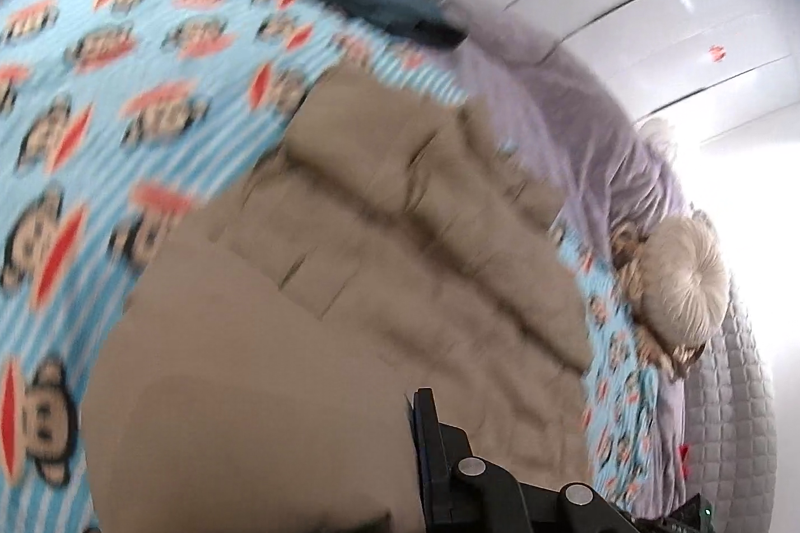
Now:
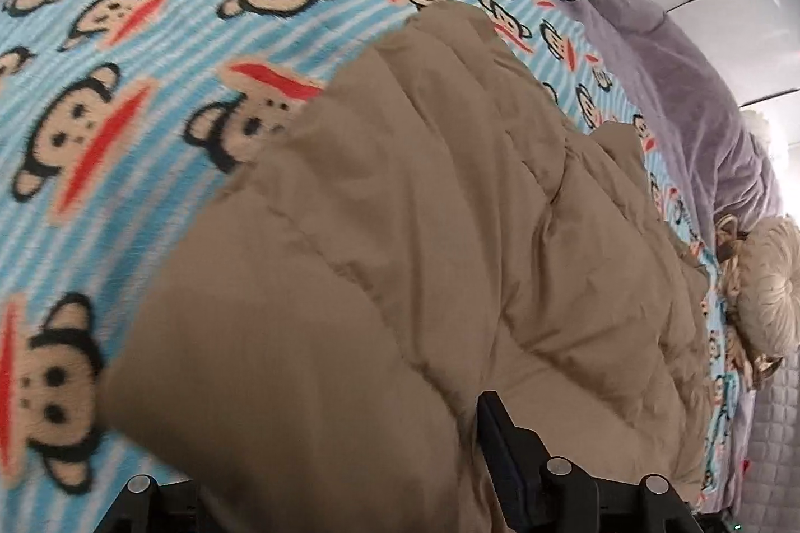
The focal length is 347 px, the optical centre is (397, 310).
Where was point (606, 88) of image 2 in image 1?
hidden
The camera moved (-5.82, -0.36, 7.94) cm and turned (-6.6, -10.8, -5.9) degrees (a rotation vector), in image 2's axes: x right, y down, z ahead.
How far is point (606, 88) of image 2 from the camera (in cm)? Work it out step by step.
Same point in image 1: hidden, so can't triangulate
Depth ≈ 36.1 cm
